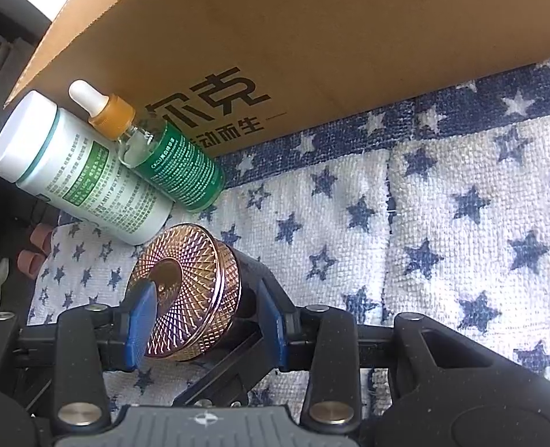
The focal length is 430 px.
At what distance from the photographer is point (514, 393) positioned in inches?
2.54

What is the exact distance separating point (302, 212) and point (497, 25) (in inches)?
4.66

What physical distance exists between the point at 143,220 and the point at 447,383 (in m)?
0.211

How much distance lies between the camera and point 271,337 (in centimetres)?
10.6

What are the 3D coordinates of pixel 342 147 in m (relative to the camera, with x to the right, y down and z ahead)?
(0.032, -0.035, 0.197)

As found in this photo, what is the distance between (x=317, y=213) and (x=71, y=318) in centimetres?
12.7

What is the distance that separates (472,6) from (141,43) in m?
0.136

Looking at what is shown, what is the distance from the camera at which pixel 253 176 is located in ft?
0.750

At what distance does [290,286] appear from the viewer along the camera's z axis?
0.184m

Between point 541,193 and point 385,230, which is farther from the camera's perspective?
point 385,230

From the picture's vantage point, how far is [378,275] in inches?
6.27

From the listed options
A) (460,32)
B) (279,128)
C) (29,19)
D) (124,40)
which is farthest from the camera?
(29,19)

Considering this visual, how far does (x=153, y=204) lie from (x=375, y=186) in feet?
0.441

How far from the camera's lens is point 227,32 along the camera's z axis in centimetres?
15.9

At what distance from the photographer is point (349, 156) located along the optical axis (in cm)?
19.2

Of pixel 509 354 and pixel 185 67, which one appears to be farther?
pixel 185 67

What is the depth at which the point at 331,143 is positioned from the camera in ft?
0.666

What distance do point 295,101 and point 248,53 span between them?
0.121 ft

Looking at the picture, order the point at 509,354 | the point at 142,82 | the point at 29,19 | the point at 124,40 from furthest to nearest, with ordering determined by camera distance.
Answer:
the point at 29,19 > the point at 142,82 > the point at 124,40 > the point at 509,354

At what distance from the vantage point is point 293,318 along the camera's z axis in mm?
103

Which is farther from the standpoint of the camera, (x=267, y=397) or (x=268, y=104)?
(x=268, y=104)

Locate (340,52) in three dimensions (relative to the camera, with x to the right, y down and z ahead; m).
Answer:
(0.028, -0.068, 0.163)

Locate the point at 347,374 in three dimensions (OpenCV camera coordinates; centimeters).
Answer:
(1.4, 2.7, 7.5)
